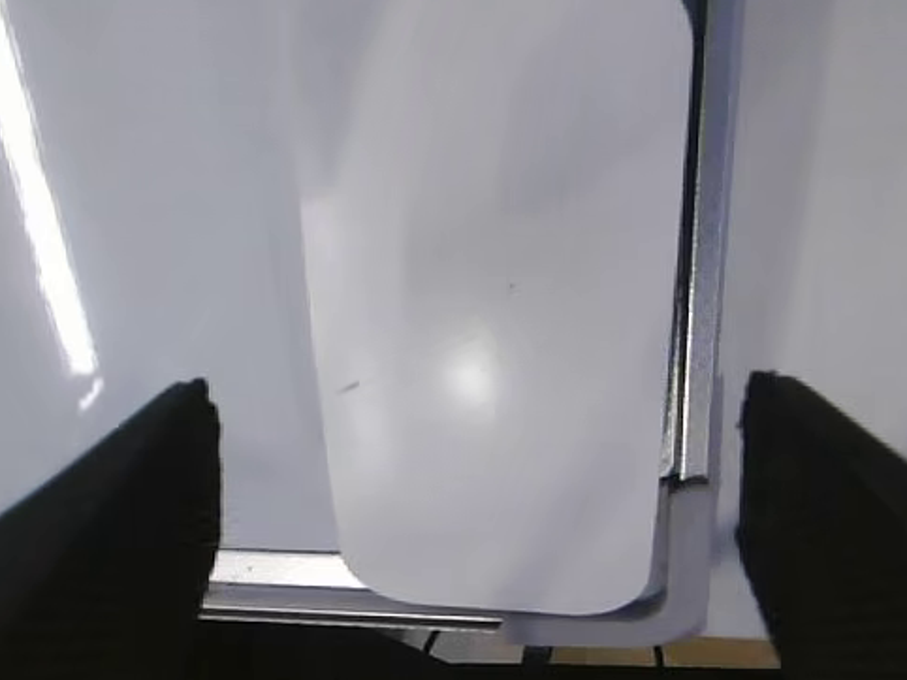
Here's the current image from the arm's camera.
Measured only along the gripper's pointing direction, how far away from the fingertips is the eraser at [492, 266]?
4.2 centimeters.
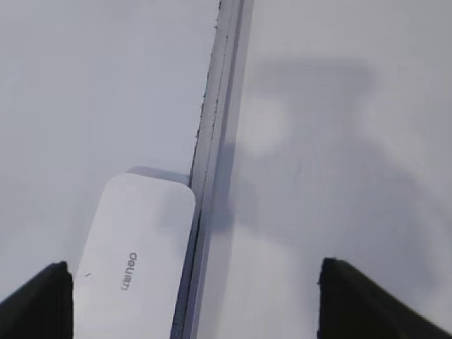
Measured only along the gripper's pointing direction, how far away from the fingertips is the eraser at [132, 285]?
11.5 centimeters.
